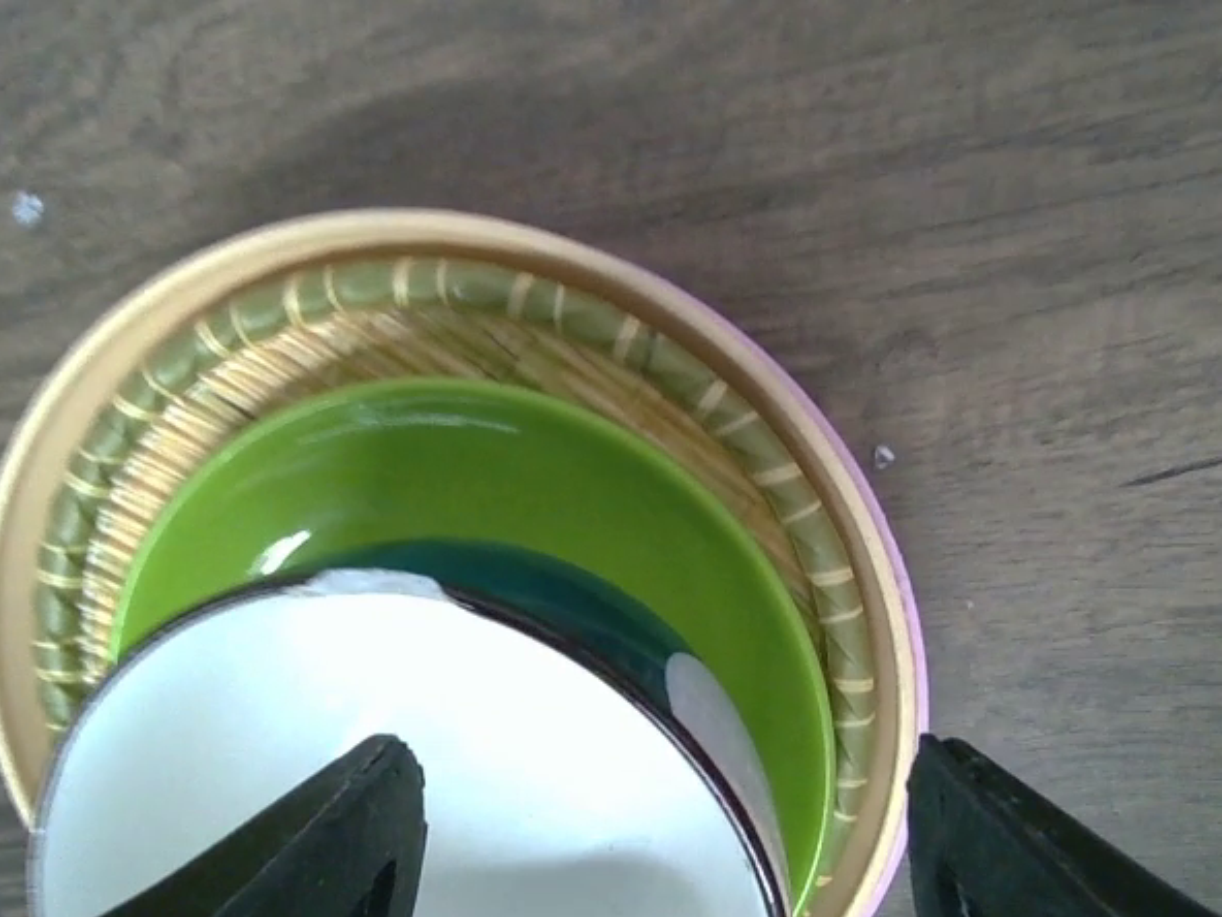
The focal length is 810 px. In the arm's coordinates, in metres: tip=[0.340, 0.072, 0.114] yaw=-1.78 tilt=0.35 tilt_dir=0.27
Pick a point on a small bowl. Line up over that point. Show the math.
Small bowl: at (599, 858)
Where the gripper would land: (676, 756)
Error right in the picture ≈ -0.009 m
Error up in the picture ≈ -0.014 m
Picture right, in the arm's axes = (cos(yaw), sin(yaw)) = (cos(-1.78), sin(-1.78)) = (-0.208, -0.978)
Picture up, in the arm's axes = (-sin(yaw), cos(yaw)) = (0.978, -0.208)
Move = error right * picture right + error up * picture up = -0.009 * (-0.208, -0.978) + (-0.014) * (0.978, -0.208) = (-0.012, 0.012) m
Target = tip + move = (0.340, 0.072) + (-0.012, 0.012) = (0.328, 0.084) m
Length of the move = sqrt((-0.012)^2 + 0.012^2) = 0.017 m
Lined up to begin with (within 0.02 m)? 0.017 < 0.02, so yes
